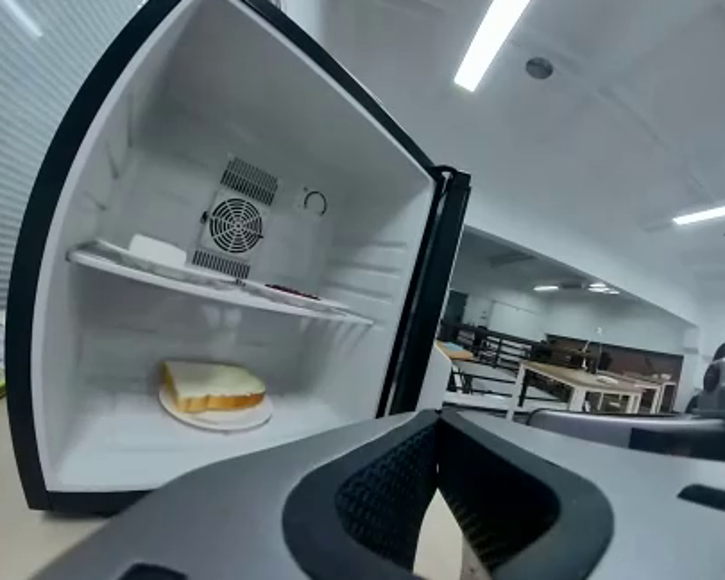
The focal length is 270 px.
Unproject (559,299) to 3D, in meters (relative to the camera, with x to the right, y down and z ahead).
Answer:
(3.327, 0.190, 3.828)

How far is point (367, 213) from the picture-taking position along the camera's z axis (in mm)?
472

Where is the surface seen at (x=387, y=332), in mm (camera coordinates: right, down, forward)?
(35, 62, 393)

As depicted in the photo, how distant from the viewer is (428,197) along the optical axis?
1.300 ft

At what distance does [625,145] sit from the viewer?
6.487 feet

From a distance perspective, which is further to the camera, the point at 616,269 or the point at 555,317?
the point at 555,317

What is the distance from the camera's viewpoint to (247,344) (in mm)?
462

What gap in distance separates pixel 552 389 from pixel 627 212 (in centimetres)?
301.2

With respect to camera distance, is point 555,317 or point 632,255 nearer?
point 632,255

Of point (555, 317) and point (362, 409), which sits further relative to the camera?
point (555, 317)

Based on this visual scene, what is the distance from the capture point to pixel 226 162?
1.270 feet

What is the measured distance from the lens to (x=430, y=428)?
95 mm

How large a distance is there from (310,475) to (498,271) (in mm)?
4502

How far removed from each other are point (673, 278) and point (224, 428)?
6.08 metres

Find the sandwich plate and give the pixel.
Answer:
(213, 392)

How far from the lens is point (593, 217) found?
281.5 cm

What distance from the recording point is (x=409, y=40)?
6.419 ft

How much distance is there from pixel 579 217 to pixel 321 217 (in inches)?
153.02
